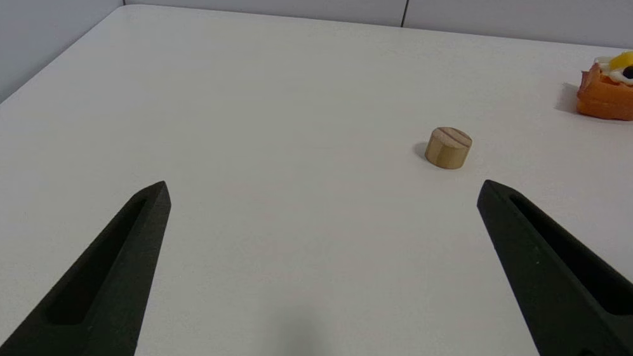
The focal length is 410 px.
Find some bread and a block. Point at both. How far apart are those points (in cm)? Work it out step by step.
Bread: pixel (624, 91), depth: about 39.1 cm
Block: pixel (448, 148), depth: about 31.7 cm
Offset across the image: about 20.9 cm
Depth offset = 39.1 - 31.7 = 7.4 cm
Straight-line distance = sqrt(offset across the image^2 + depth offset^2) = sqrt(20.9^2 + 7.4^2) = 22.2 cm
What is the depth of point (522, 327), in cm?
22.0
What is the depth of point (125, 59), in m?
0.439
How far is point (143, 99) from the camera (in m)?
0.374
